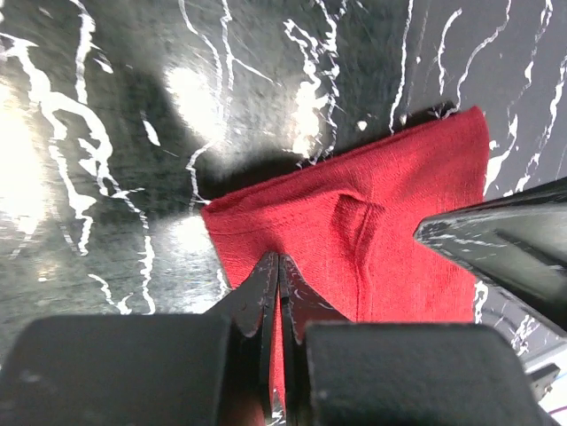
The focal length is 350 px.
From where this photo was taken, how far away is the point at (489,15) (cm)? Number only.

18.1

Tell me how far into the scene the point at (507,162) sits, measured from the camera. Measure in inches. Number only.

9.5

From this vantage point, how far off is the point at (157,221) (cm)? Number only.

15.5

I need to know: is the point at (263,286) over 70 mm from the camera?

yes

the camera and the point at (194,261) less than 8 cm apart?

no

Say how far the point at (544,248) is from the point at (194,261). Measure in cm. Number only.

15.5

